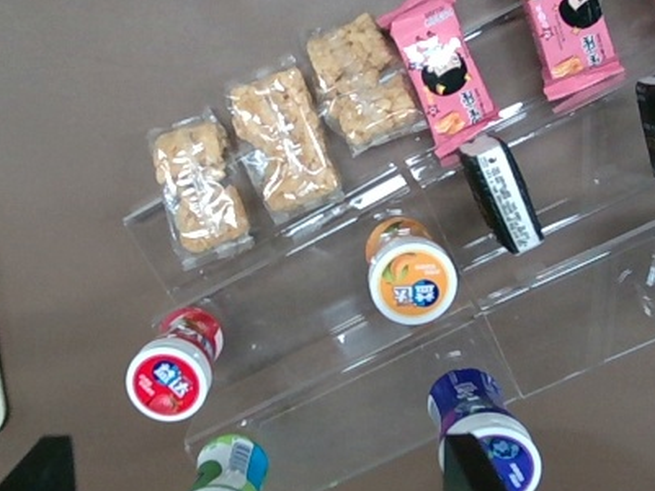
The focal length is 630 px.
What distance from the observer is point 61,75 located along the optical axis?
1.769 ft

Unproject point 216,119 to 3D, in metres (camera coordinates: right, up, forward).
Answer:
(-0.093, 0.105, 0.520)

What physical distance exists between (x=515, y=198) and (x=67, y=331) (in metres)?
0.429

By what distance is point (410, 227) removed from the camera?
456 mm

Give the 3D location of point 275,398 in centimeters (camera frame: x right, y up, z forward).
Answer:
(-5.0, -14.6, 60.2)

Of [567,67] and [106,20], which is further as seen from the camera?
[106,20]

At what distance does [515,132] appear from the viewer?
0.539 m

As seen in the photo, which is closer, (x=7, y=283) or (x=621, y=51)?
(x=621, y=51)

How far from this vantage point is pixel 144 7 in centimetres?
52.4

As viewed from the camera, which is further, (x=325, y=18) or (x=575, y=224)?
(x=575, y=224)

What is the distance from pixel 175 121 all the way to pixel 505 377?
37.1 cm

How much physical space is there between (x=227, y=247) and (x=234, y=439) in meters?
0.158

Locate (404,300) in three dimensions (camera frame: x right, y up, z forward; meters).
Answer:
(0.049, -0.035, 0.406)

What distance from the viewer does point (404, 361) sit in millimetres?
567

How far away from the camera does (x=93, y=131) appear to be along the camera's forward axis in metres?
0.550

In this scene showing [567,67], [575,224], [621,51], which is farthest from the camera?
[575,224]

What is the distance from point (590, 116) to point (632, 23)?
80 mm

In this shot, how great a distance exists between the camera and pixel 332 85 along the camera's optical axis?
1.635 feet

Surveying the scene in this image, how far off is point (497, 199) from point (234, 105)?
224 millimetres

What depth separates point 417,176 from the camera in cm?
54.3

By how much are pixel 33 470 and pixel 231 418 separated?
0.509m

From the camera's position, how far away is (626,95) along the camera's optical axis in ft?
1.736

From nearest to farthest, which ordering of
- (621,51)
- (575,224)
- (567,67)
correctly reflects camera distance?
(567,67) → (621,51) → (575,224)
